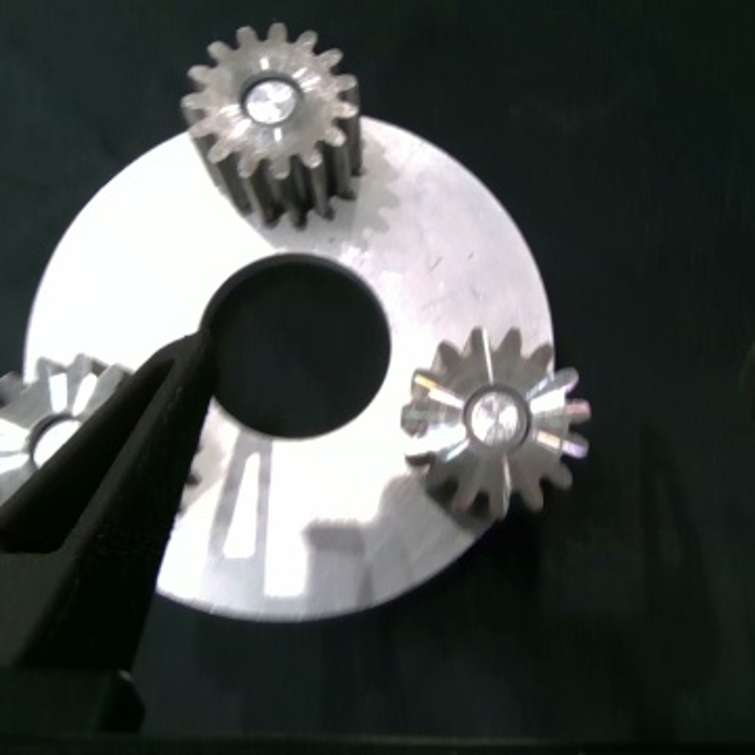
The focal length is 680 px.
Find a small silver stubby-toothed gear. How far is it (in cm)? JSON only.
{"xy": [271, 105], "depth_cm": 16.4}
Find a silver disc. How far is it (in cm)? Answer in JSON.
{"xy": [313, 531], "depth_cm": 16.7}
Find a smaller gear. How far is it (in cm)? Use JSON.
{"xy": [30, 422], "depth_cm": 14.3}
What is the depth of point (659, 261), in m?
0.20
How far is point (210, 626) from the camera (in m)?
0.17
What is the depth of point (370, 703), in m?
0.17
